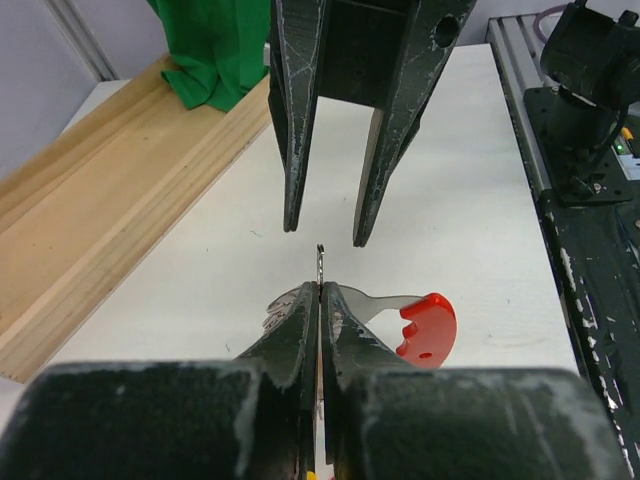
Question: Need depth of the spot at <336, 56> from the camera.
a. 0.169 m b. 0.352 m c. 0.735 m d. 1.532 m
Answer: a.

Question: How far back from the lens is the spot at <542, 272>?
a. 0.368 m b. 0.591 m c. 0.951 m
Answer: a.

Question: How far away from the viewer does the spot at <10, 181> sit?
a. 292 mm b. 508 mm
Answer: b.

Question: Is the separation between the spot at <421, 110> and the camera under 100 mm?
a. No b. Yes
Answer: a.

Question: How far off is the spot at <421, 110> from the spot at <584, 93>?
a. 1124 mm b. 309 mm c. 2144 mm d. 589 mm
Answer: b.

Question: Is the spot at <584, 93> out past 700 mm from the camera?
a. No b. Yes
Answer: a.

